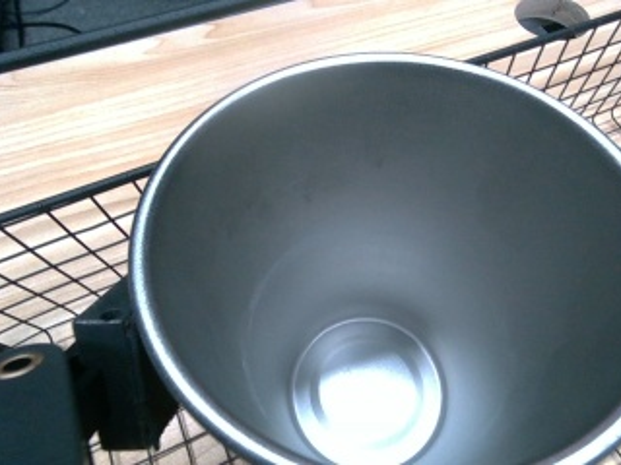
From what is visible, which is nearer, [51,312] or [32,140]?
[51,312]

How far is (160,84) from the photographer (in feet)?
0.850

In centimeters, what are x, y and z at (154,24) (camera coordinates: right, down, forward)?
(-3.7, -4.9, 10.2)

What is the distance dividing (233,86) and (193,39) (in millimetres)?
54

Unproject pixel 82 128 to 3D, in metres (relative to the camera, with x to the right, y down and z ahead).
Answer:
(-0.127, -0.058, 0.245)

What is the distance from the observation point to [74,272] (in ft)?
0.656

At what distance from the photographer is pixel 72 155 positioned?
23.5 cm

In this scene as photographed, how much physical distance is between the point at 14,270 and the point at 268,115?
181 mm

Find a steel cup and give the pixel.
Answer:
[406, 262]

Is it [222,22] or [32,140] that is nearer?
[32,140]

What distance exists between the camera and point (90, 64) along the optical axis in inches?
10.67

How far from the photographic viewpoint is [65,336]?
0.601ft

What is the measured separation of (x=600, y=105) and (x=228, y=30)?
0.756ft

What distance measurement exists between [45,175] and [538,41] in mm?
241

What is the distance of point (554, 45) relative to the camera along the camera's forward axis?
0.257 m

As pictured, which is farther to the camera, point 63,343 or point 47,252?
point 47,252

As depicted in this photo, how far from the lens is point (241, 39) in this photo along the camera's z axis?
0.275m

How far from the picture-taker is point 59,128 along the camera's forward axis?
9.68 inches
